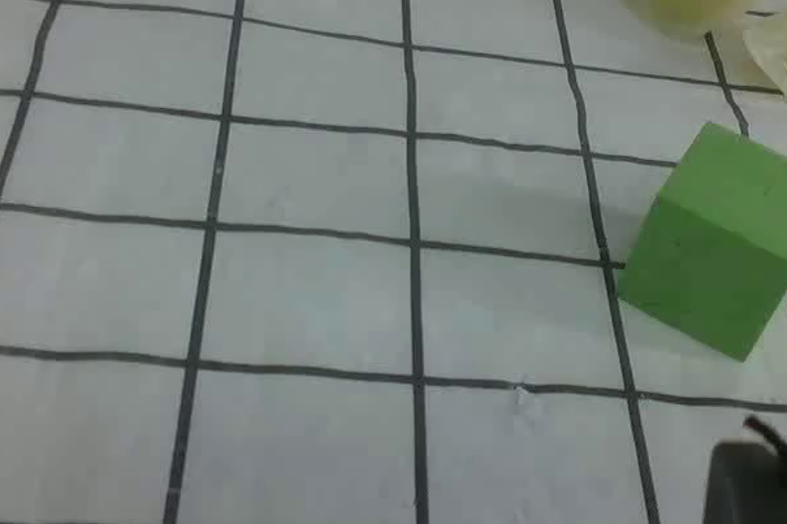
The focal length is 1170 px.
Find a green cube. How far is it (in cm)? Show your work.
Position in the image: (734, 221)
Opposite edges: (678, 328), (770, 150)
Apparent size = sqrt((770 - 678)**2 + (328 - 150)**2) = 200 px
Real size ~ 4.7 cm
Depth = focal length * real size / apparent size = 1170 * 4.7 / 200 = 27.5 cm
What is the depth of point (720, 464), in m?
0.109
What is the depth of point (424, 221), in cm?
28.9
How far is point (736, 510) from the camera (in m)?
0.101
